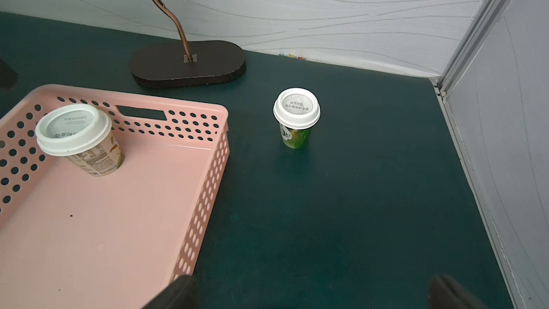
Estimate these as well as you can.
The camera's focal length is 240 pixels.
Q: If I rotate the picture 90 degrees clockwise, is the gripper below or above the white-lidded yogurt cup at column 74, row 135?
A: below
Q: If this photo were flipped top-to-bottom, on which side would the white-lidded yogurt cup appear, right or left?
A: left
